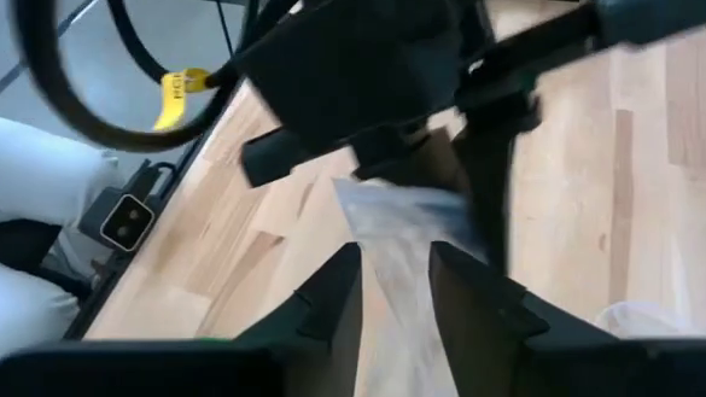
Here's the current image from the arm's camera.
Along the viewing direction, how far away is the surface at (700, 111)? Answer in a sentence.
Its depth is about 36.9 centimeters.
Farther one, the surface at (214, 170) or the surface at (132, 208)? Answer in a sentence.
The more distant is the surface at (214, 170).
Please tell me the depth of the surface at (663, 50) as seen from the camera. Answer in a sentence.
It's 41.4 centimeters away.
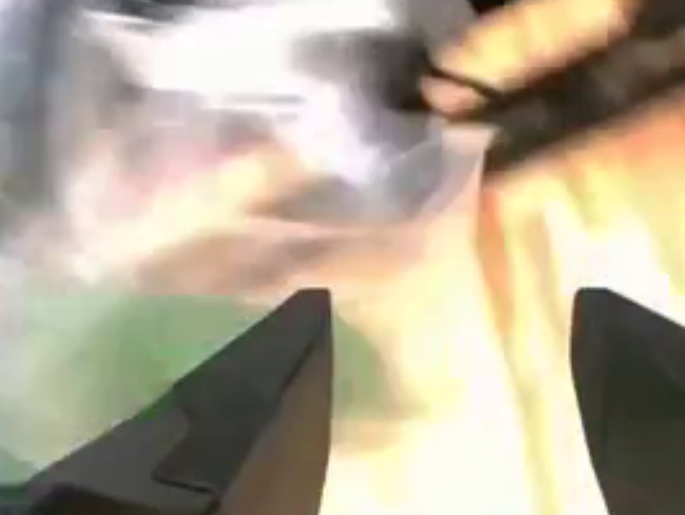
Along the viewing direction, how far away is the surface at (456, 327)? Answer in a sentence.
Its depth is about 56.3 centimeters.
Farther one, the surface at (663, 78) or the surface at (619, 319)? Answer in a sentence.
The more distant is the surface at (663, 78).
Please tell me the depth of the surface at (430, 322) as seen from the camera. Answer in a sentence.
It's 57.9 centimeters away.
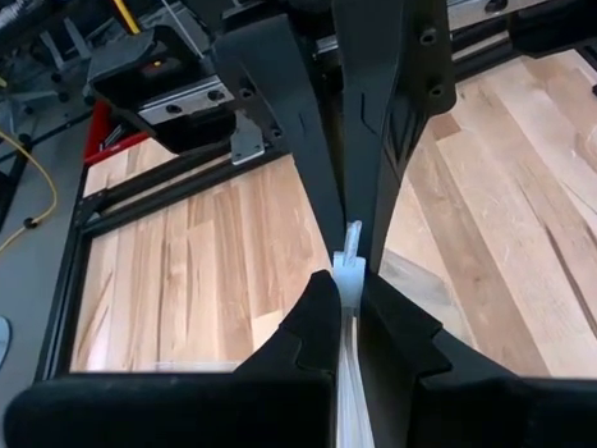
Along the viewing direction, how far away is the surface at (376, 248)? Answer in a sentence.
Its depth is about 11.8 centimeters.
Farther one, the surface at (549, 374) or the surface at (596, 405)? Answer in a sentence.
The more distant is the surface at (549, 374).
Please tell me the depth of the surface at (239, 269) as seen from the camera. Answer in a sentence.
It's 52.1 centimeters away.
